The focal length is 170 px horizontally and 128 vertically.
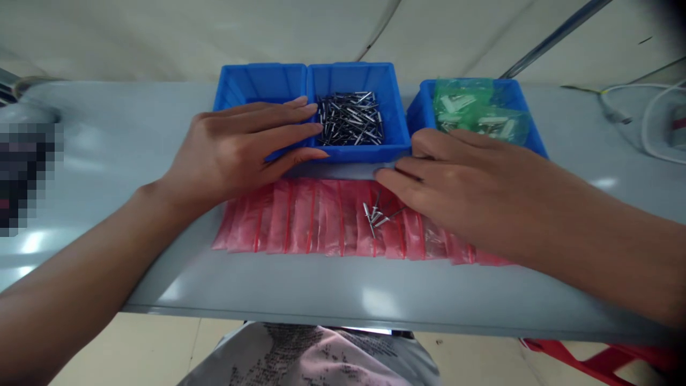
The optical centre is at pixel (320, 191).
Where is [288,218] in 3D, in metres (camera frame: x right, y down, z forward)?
(-0.033, 0.037, 0.172)

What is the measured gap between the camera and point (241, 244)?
163 millimetres

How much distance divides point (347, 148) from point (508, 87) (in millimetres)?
201

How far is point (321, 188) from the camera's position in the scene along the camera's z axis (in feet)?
0.61

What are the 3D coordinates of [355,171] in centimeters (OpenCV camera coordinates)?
(4.1, -3.1, 20.0)

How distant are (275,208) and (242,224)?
3.8cm

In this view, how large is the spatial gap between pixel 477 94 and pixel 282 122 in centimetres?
20.4

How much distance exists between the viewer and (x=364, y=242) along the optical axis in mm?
164

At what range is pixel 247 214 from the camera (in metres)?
0.17

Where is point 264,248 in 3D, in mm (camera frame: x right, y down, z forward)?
(-55, 73, 164)

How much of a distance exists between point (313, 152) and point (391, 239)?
133 millimetres

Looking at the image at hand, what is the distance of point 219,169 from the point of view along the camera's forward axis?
113 millimetres

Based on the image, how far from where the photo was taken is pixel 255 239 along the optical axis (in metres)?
0.16

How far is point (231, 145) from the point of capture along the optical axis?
102 millimetres

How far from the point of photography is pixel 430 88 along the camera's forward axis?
0.584ft

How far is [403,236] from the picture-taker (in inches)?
6.45
